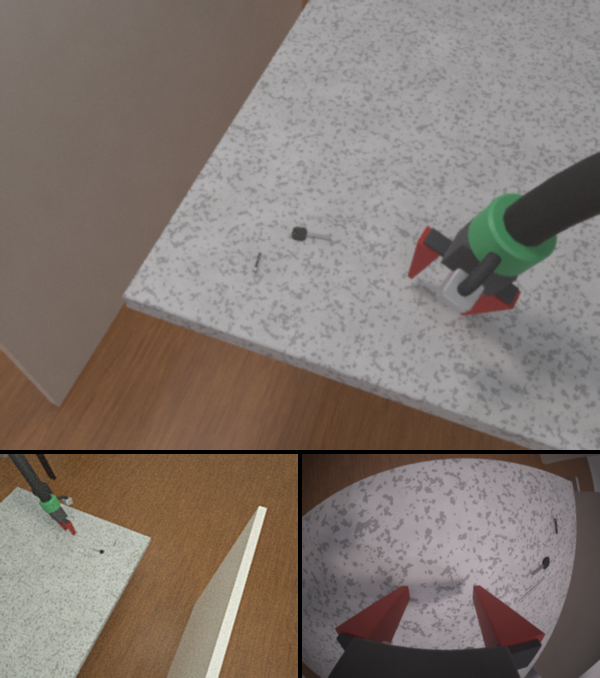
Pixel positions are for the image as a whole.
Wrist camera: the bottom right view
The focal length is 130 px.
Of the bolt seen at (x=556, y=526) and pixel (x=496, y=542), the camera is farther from the bolt seen at (x=556, y=526).
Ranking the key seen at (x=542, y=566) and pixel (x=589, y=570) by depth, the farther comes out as pixel (x=589, y=570).
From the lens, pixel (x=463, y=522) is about 12.1cm away.
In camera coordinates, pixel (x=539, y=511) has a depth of 14.6cm.
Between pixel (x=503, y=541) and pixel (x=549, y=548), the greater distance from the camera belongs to pixel (x=549, y=548).
